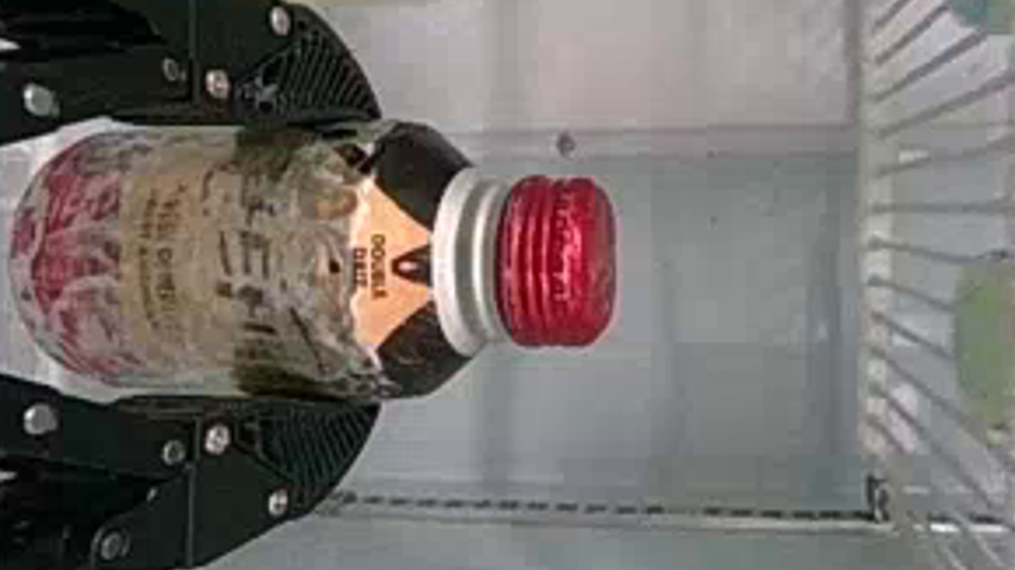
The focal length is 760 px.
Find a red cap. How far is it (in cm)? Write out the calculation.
Position in the image: (554, 260)
Edges: (556, 180), (556, 344)
Span in pixels = 344 - 180 = 164 px
True span ≈ 3.6 cm
Distance = focal length × true span / span in pixels = 760 × 3.6 / 164 = 16.7 cm
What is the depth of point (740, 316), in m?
0.388
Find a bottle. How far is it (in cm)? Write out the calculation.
Position in the image: (260, 264)
Edges: (12, 262), (614, 262)
Span in pixels = 614 - 12 = 602 px
True span ≈ 13.5 cm
Distance = focal length × true span / span in pixels = 760 × 13.5 / 602 = 17.0 cm
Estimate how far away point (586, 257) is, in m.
0.161
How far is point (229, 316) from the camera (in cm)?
16.2
